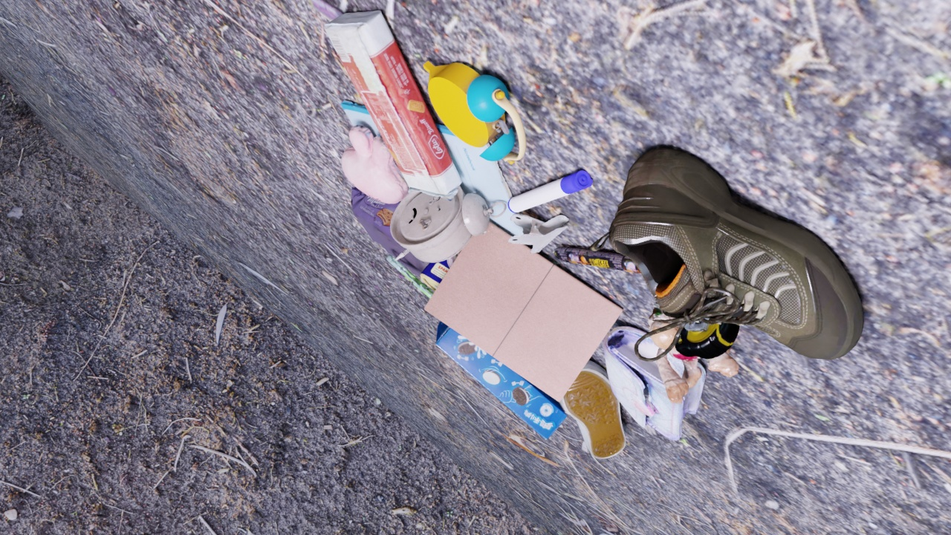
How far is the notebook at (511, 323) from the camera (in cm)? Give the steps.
Edge pixels: (454, 260), (592, 355)
True size: about 21.2 cm
Size in pixels = sqrt((592 - 454)^2 + (355 - 260)^2) = 168 px
Focal length: about 680 px
Depth = focal length * true size / size in pixels = 680 * 21.2 / 168 = 85.8 cm
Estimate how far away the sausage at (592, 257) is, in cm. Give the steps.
Edge pixels: (555, 251), (634, 264)
True size: about 9.1 cm
Size in pixels = sqrt((634 - 555)^2 + (264 - 251)^2) = 80 px
Depth = focal length * true size / size in pixels = 680 * 9.1 / 80 = 77.3 cm
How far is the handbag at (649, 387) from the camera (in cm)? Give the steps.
Edge pixels: (603, 345), (701, 400)
True size: about 14.7 cm
Size in pixels = sqrt((701 - 603)^2 + (400 - 345)^2) = 112 px
Depth = focal length * true size / size in pixels = 680 * 14.7 / 112 = 89.2 cm
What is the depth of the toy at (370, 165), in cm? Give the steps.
Edge pixels: (352, 127), (394, 204)
True size: about 11.6 cm
Size in pixels = sqrt((394 - 352)^2 + (204 - 127)^2) = 88 px
Depth = focal length * true size / size in pixels = 680 * 11.6 / 88 = 89.6 cm
